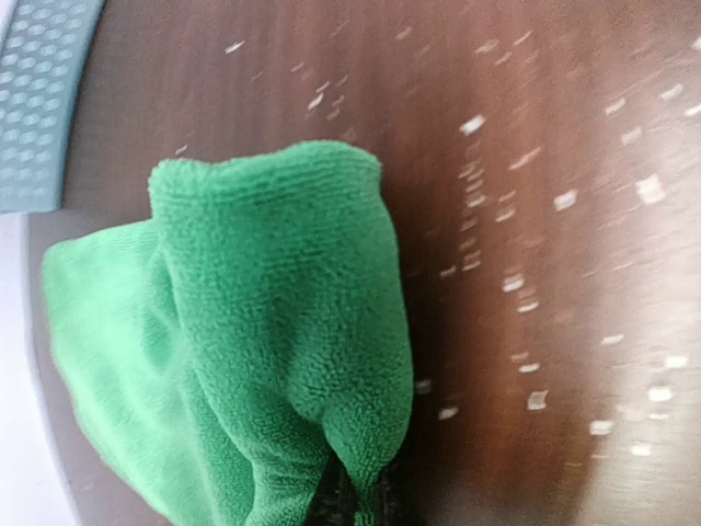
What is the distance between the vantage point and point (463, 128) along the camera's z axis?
8.4 cm

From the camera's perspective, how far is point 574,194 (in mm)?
73

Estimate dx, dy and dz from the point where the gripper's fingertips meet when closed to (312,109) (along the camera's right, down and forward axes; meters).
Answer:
(-0.016, -0.104, 0.013)

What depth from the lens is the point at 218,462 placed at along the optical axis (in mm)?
97

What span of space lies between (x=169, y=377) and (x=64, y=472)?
487 mm

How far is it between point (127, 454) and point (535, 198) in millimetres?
214

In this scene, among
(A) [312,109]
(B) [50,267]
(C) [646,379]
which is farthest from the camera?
(B) [50,267]

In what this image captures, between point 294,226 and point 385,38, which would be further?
point 385,38

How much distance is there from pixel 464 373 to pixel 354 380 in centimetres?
3.0

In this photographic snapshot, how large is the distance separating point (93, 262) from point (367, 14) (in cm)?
17.7

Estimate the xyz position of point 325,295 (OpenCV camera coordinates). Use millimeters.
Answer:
(-7, 4, 75)

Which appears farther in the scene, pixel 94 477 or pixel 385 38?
pixel 94 477

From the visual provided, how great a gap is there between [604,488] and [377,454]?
2.41 inches

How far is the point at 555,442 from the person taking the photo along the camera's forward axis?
3.01 inches

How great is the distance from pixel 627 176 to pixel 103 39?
34.2cm

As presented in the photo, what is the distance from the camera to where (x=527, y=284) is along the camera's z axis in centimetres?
8.0

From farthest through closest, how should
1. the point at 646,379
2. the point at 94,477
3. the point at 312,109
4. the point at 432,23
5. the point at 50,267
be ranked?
the point at 94,477 > the point at 50,267 > the point at 312,109 > the point at 432,23 > the point at 646,379

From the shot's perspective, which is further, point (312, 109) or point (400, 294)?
point (312, 109)

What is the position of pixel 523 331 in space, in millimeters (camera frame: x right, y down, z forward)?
(39, 14, 81)

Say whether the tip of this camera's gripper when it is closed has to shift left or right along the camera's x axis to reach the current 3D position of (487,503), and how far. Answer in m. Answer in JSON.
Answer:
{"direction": "right", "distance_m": 0.035}

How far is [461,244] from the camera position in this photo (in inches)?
3.43

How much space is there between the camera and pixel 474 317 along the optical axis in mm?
86

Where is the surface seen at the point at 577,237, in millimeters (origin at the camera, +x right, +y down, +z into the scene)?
(49, -8, 73)

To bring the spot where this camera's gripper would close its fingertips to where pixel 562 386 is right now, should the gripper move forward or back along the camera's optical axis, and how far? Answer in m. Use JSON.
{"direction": "back", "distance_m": 0.017}

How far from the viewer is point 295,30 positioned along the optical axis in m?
0.109

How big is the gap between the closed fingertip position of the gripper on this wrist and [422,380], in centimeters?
2.9

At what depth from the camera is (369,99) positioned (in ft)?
0.317
